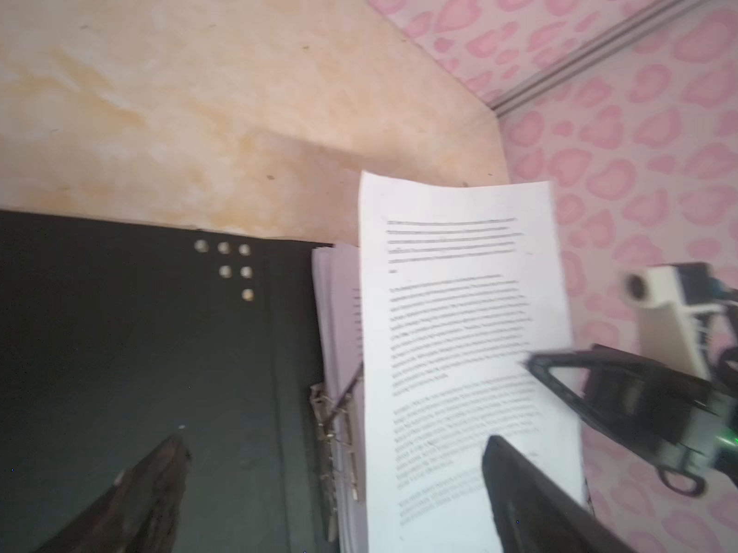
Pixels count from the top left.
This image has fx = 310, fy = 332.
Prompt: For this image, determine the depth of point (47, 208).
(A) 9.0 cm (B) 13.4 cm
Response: B

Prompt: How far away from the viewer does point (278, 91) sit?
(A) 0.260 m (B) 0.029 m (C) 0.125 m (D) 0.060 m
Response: A

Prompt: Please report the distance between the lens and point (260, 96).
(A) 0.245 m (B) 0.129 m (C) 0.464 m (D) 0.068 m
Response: A

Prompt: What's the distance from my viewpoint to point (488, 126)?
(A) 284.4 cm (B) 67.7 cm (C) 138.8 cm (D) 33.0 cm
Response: B

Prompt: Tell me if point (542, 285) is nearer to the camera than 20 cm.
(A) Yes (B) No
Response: B

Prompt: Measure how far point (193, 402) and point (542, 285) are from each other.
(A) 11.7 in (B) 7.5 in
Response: A

